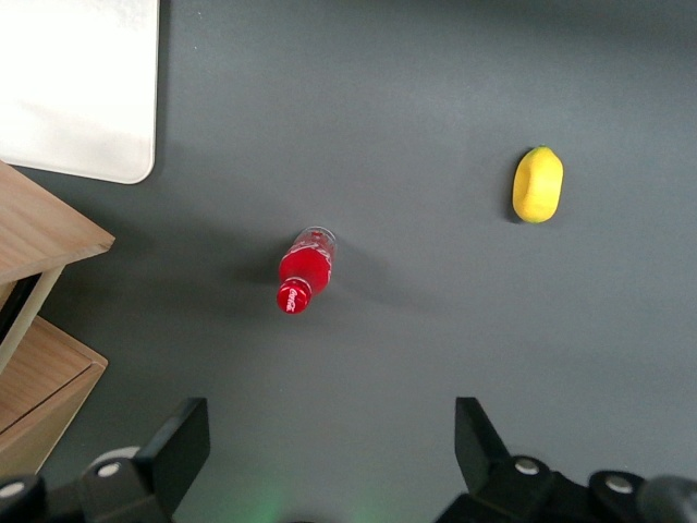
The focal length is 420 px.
Question: Say the depth of the point at (663,408).
Answer: About 0.59 metres.

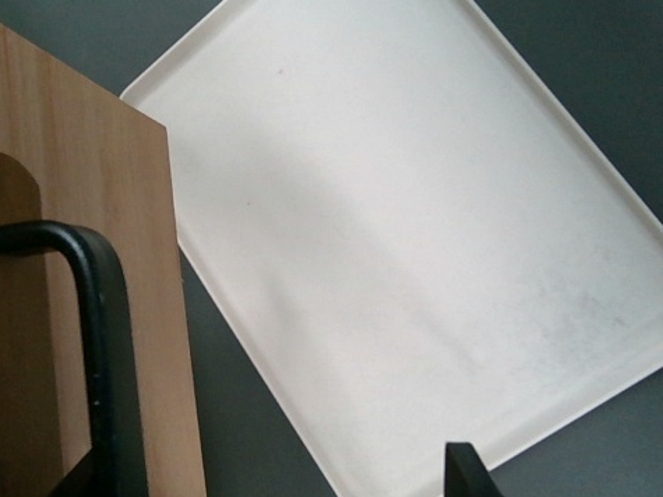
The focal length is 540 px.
Question: Say the depth of the point at (540,300).
Answer: About 0.35 metres.

